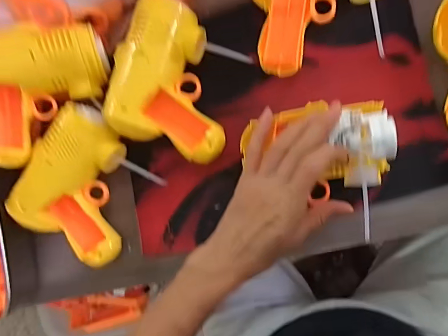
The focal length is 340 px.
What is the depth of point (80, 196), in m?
0.320
